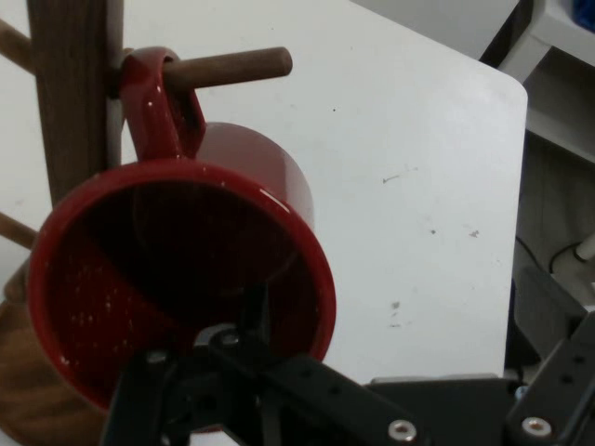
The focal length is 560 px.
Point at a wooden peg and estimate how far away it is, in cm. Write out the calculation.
Position in the image: (229, 66)
Opposite edges: (165, 78), (292, 61)
Size in the image = √((292 − 165)² + (78 − 61)²) = 128 px
Actual size ≈ 4.2 cm
Distance from the camera = focal length × actual size / size in the image = 560 × 4.2 / 128 = 18.4 cm
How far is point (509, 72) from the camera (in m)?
1.149
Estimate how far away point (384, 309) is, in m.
0.486
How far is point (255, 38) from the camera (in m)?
0.629
